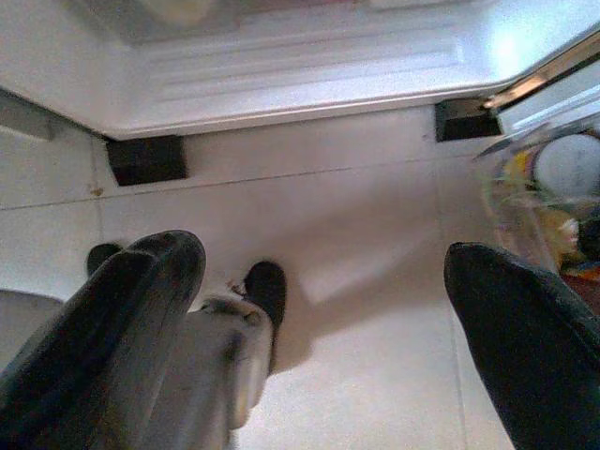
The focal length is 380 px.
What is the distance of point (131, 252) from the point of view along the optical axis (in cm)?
7.6

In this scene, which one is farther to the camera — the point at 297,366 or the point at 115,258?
the point at 297,366

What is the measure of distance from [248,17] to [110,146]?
0.288m

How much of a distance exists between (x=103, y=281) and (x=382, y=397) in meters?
0.657

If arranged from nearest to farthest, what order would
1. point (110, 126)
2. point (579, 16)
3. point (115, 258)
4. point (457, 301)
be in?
point (115, 258)
point (457, 301)
point (579, 16)
point (110, 126)

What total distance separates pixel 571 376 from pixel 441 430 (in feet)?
2.245

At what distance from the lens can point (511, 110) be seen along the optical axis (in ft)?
1.844

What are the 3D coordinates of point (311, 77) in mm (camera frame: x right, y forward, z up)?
(18, 563, 214)

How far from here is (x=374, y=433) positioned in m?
0.632

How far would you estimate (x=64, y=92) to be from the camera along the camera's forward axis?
444 millimetres

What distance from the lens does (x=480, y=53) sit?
566 mm

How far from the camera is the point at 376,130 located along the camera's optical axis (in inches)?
24.99

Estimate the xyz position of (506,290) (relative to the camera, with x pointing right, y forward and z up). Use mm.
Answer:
(41, 76, -14)

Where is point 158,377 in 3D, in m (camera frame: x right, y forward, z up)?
(-0.029, 0.079, -0.032)

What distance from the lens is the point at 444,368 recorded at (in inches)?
24.89

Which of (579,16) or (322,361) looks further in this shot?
(322,361)

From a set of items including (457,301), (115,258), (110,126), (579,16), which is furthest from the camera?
(110,126)

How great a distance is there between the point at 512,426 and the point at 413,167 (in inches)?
23.40

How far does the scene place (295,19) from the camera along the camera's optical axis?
1.820 ft

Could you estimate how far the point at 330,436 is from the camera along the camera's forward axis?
2.073ft

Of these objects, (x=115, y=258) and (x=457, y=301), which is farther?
(x=457, y=301)

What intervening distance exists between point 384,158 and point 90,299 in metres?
0.611

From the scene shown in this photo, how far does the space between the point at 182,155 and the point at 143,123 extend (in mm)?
76
